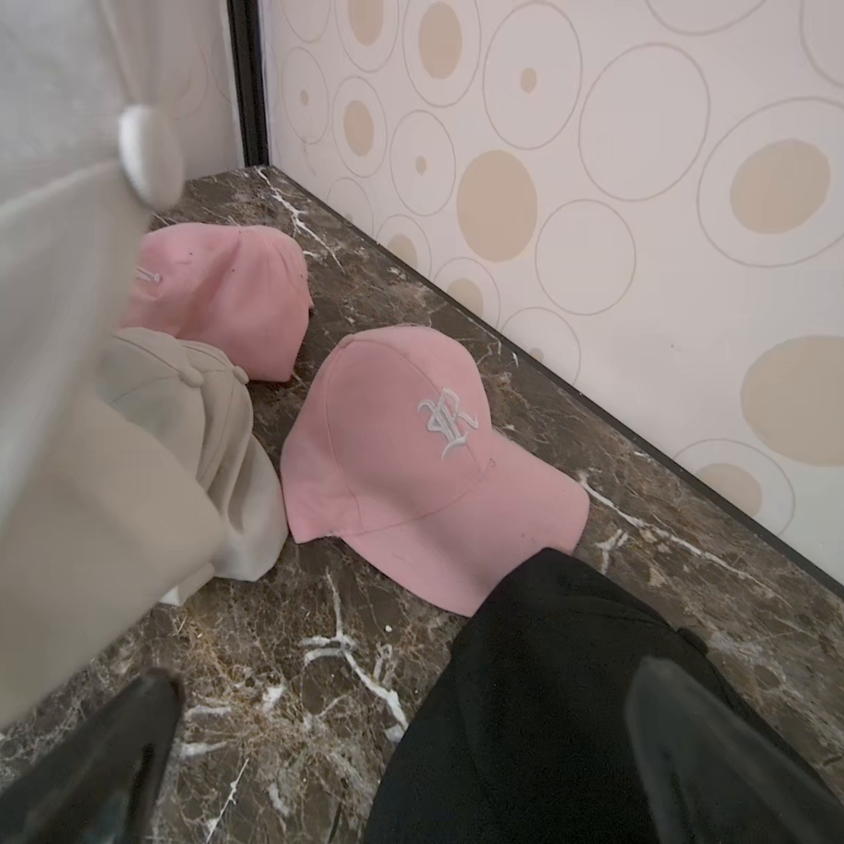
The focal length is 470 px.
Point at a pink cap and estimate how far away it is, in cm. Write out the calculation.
Location: (404, 476)
Edges: (303, 407), (580, 534)
Size in pixels = sqrt((580 - 303)**2 + (534 - 407)**2) = 305 px
Real size ~ 21.3 cm
Depth = focal length * real size / size in pixels = 470 * 21.3 / 305 = 32.8 cm
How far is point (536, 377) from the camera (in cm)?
49.0
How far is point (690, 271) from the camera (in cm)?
40.1
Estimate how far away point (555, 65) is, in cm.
40.8
